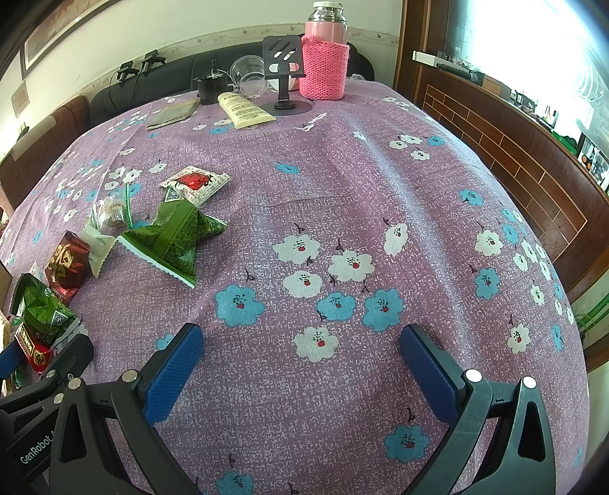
Input: The purple flowered tablecloth at (380, 182) or the knitted sleeve at (325, 60): which one is nearer the camera?
Output: The purple flowered tablecloth.
Input: Can you estimate how far the spot at pixel (283, 58) is from the pale tube at (244, 110)?
Output: 0.103 m.
Input: Say whether the dark sofa at (152, 87) sits closer to the lens than the green packet at (172, 238) does.
Output: No.
Input: Along the viewing direction, how far away is the black phone stand at (283, 75)?
Output: 0.256 m.
Input: Could you estimate how far the spot at pixel (290, 312) is from the camera?
Output: 0.117 m.
